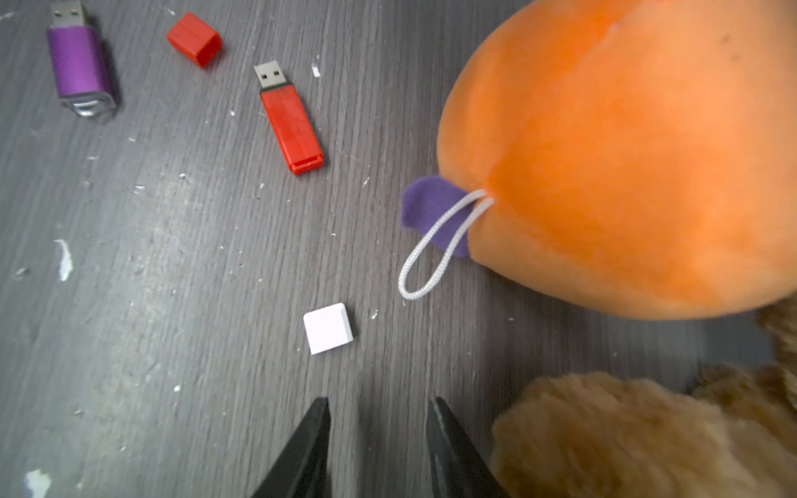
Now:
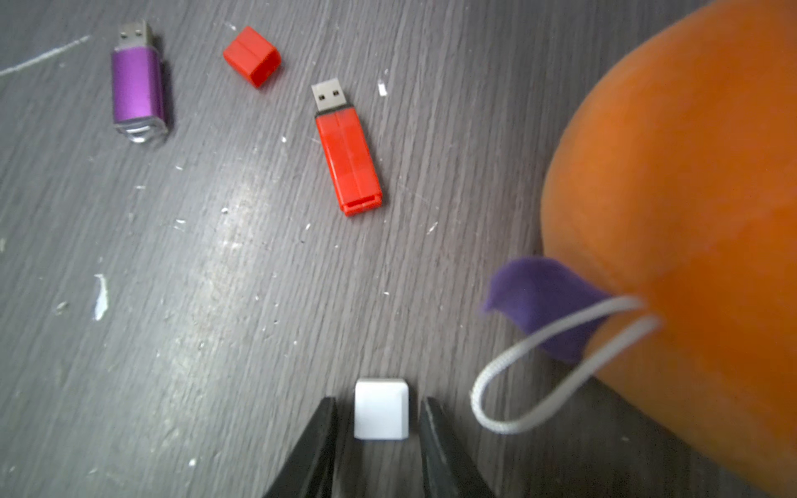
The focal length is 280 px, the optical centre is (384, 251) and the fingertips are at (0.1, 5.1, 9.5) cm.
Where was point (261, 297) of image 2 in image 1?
[225, 246]
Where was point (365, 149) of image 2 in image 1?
[305, 119]
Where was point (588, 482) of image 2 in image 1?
[489, 352]
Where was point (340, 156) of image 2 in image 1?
[284, 125]
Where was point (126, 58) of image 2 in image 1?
[64, 36]
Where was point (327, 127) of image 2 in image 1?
[271, 101]
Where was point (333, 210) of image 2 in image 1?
[282, 171]
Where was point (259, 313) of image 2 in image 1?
[225, 259]
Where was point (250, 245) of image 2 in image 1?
[211, 204]
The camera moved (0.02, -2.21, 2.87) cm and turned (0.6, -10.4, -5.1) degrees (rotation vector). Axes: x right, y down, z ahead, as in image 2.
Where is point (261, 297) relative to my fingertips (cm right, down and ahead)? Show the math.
Match in image 1: (225, 246)
Lens distortion: small
With the camera's turn undone = (225, 246) rotated by (-0.6, 10.4, 5.1) degrees = (287, 238)
Shift in y = 238 - 297 = -59 px
Pixels from centre = 238 - 251 = -13 px
Depth = (focal length * move down - pixels from centre * move ahead) / shift = (280 * (-2.21) - (-13) * 2.87) / (-59) = (-618.8 - (-37.31)) / (-59) = -581.49 / (-59) = 9.9 cm
Right of the camera = (x - centre x) * depth / focal length = (261 - 384) * 9.9 / 280 = -4.3 cm
Down from the camera = (y - centre y) * depth / focal length = (297 - 251) * 9.9 / 280 = 1.6 cm
Offset = (right, down, depth) - fingertips = (-4.3, 1.6, 9.9) - (0.1, 5.1, 9.5) = (-4.4, -3.5, 0.4) cm
If I closed now, would that point be between the fingertips? no
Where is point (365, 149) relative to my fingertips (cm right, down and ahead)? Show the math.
Match in image 1: (305, 119)
Lens distortion: small, but non-square pixels can throw off triangulation
Depth ~ 10.9 cm
Right of the camera ~ -0.7 cm
Down from the camera ~ -3.7 cm
Offset = (right, down, depth) - fingertips = (-0.7, -3.7, 10.9) - (0.1, 5.1, 9.5) = (-0.8, -8.8, 1.4) cm
If I closed now, would that point be between the fingertips? no
